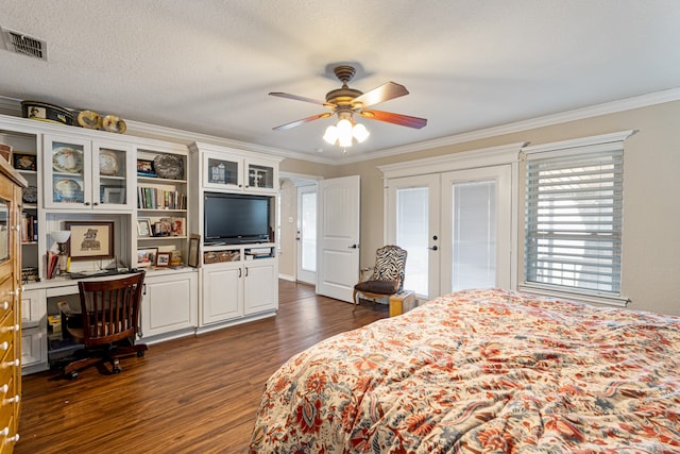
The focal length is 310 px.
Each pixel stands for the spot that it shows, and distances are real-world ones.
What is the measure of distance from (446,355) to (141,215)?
380cm

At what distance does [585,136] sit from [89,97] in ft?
15.9

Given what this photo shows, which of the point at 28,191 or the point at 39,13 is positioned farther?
the point at 28,191

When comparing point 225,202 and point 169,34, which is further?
point 225,202

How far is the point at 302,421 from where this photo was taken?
45.8 inches

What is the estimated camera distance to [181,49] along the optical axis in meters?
2.08

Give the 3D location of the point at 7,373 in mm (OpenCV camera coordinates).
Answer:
(-1545, 682, 1462)

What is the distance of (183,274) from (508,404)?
3.51 metres

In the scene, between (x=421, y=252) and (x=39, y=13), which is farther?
(x=421, y=252)

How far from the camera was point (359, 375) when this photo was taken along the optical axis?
1.16m

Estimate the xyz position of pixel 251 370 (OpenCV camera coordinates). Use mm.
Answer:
(-807, 1304, 2855)

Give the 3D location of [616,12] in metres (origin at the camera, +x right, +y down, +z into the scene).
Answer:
(1.49, -1.16, 1.69)

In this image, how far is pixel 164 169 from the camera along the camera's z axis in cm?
373

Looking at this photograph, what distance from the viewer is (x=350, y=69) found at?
2270mm

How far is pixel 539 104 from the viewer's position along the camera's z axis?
10.1 feet

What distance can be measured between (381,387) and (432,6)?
184 cm

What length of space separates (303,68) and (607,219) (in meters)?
3.23

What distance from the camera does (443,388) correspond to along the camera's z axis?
1.07 meters

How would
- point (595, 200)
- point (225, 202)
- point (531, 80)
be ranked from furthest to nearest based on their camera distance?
point (225, 202) → point (595, 200) → point (531, 80)

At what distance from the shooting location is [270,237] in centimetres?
448

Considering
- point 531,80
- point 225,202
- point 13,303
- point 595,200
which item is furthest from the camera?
point 225,202

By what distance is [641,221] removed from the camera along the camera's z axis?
9.54 ft

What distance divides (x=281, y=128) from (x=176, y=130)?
6.73 feet
